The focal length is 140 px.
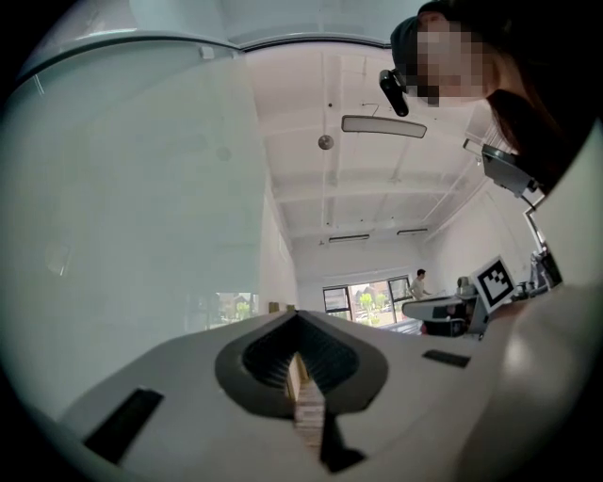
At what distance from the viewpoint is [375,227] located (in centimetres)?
404.2

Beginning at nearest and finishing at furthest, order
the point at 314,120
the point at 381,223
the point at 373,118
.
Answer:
the point at 373,118 < the point at 314,120 < the point at 381,223

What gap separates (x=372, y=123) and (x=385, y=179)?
78.19 inches

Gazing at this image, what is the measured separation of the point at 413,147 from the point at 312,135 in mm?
2045

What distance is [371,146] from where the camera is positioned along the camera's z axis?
2.168 metres

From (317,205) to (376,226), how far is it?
202.9cm

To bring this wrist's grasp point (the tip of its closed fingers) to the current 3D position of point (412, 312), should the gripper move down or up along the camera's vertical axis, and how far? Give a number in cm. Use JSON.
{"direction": "down", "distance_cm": 6.8}

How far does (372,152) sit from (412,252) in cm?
427.4

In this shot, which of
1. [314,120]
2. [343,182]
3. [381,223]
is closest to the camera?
[314,120]

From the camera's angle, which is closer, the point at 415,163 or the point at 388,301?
the point at 415,163

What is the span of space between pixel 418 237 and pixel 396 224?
1.920 metres

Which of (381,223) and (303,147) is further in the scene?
(381,223)

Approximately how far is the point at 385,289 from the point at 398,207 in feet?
9.716

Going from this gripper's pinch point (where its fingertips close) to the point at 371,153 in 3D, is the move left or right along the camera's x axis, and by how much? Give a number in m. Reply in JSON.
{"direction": "right", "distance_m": 1.340}

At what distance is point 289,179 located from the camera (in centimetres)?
280.4

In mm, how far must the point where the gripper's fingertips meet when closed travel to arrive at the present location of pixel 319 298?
4823

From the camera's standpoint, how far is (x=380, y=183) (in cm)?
283.2

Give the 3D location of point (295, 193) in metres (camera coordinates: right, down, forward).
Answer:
(-0.127, -1.041, 2.960)

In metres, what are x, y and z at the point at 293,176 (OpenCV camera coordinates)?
(-0.159, -1.333, 2.742)

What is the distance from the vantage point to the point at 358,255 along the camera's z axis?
4791 mm

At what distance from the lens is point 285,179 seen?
109.76 inches

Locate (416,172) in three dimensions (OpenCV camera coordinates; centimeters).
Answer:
(271.4, -162.6, 260.3)

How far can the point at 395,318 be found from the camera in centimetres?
431.4

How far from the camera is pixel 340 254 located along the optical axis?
4859 mm

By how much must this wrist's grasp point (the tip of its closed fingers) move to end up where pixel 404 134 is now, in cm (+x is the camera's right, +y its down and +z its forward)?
(125.3, -137.1, 114.8)

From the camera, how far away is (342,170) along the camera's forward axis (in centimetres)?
266.8
